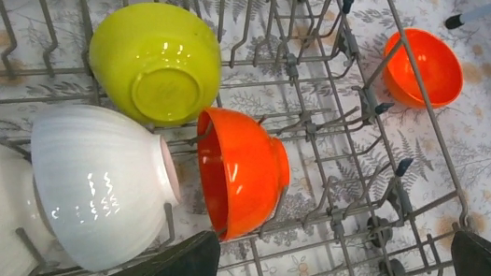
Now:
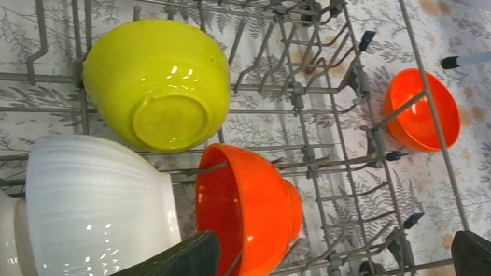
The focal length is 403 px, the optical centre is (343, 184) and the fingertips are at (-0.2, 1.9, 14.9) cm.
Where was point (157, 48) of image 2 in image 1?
[146, 27]
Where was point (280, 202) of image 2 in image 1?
[266, 158]
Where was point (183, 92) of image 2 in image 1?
[173, 64]
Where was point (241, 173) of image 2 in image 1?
[223, 131]
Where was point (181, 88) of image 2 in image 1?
[171, 61]
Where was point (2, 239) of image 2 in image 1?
[24, 199]
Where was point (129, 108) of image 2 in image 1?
[126, 83]
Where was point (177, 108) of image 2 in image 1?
[170, 82]
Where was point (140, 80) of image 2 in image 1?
[134, 58]
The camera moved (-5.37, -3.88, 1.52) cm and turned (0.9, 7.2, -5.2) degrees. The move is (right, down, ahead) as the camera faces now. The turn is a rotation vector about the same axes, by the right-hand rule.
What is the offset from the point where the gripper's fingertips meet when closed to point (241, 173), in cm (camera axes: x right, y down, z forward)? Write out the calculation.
Match in image 1: (223, 131)
Lens distortion: small
With the camera's turn undone = (223, 131) rotated by (-0.9, -7.2, 5.2) degrees = (171, 122)
Disparity in x = 171 - 241 = -70 px
Pixels from centre = 171 - 343 = -172 px
Depth = (focal length * move right - pixels from centre * move ahead) / disparity = (403 * (-5.37) - (-172) * 1.52) / (-70) = (-2164.11 - (-261.44)) / (-70) = -1902.67 / (-70) = 27.2 cm
Right of the camera = (x - centre x) * depth / focal length = (241 - 343) * 27.2 / 403 = -6.9 cm
Down from the camera = (y - centre y) * depth / focal length = (173 - 184) * 27.2 / 403 = -0.7 cm
Offset = (right, down, depth) - fingertips = (-6.9, -0.7, 27.2) - (-0.2, 1.9, 14.9) = (-6.7, -2.6, 12.3) cm
If I closed now, would that point be between the fingertips? no
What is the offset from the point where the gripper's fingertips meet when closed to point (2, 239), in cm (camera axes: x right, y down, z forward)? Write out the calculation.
Match in image 1: (24, 199)
Lens distortion: small
With the camera's turn undone = (24, 199) rotated by (-0.9, -7.2, 5.2) degrees = (-68, 173)
Disparity in x = -68 - 2 = -70 px
Pixels from centre = -68 - 343 = -411 px
Depth = (focal length * move right - pixels from centre * move ahead) / disparity = (403 * (-5.37) - (-411) * 1.52) / (-70) = (-2164.11 - (-624.72)) / (-70) = -1539.39 / (-70) = 22.0 cm
Right of the camera: about -18.9 cm
Down from the camera: about 3.1 cm
Offset = (right, down, depth) - fingertips = (-18.9, 3.1, 22.0) - (-0.2, 1.9, 14.9) = (-18.7, 1.2, 7.1) cm
If I closed now, would that point be between the fingertips? no
